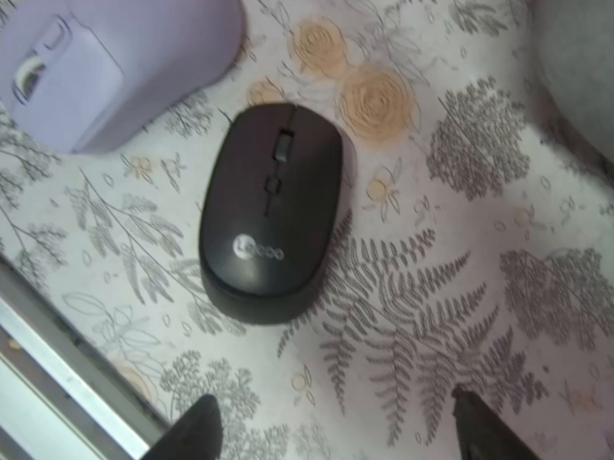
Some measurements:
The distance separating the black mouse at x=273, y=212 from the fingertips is 8cm.
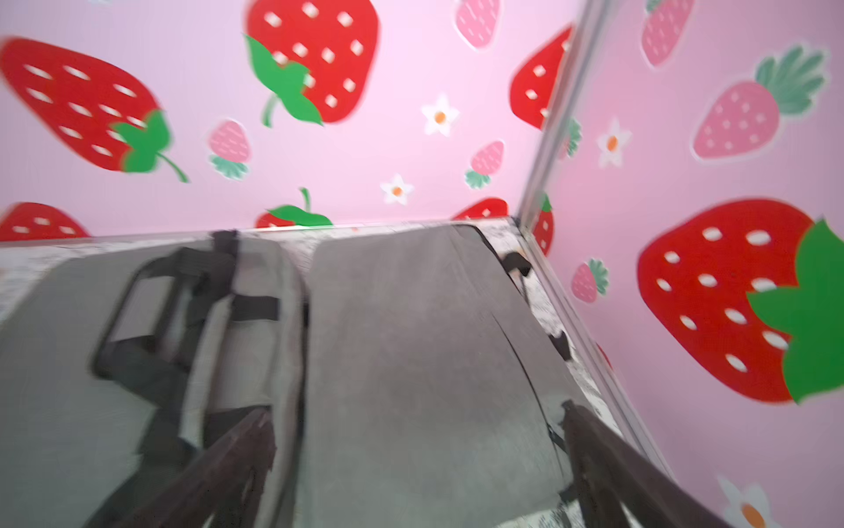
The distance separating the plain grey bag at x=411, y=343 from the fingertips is 26cm.
